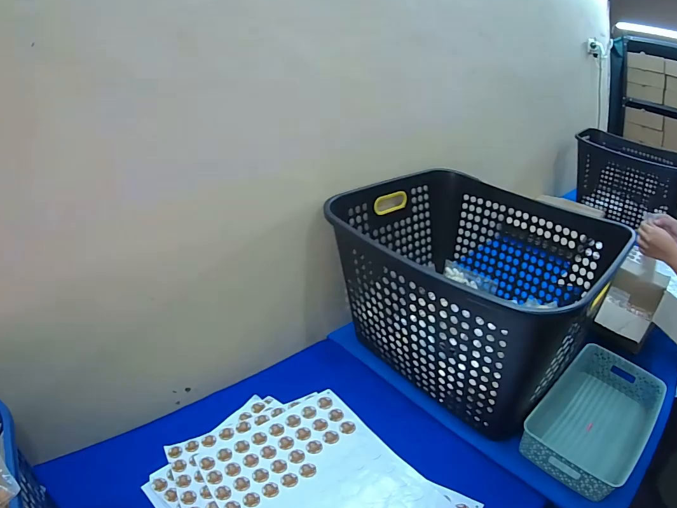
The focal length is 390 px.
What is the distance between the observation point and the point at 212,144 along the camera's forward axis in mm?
654

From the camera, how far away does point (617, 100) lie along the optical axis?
182.8 centimetres

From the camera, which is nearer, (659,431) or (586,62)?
(659,431)

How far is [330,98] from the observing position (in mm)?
739

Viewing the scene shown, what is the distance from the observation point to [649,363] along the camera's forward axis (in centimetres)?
70.6

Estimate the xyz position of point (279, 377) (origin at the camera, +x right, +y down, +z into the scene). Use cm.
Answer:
(-13.2, 28.2, 85.5)

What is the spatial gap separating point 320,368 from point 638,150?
168.9cm

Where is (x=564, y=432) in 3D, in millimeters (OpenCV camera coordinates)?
(436, 347, 604)

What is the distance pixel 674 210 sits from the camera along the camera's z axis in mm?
1093

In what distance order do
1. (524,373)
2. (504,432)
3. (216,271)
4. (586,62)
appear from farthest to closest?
(586,62) → (216,271) → (504,432) → (524,373)

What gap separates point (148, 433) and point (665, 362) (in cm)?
121.6

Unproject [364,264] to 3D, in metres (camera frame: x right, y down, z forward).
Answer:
(0.048, 0.020, 0.726)

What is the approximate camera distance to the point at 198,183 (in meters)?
0.665

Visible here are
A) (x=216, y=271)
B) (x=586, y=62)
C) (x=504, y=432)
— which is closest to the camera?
(x=504, y=432)

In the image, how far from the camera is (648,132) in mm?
1879

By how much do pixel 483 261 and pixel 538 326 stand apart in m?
0.503

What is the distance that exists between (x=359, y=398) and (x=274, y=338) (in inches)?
9.59

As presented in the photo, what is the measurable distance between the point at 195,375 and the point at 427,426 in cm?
49.0

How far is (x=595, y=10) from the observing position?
1410 mm

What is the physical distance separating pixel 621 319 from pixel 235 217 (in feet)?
2.891

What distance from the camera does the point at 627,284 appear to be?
0.920 meters

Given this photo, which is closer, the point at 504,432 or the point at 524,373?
the point at 524,373

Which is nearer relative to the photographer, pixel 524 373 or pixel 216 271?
pixel 524 373
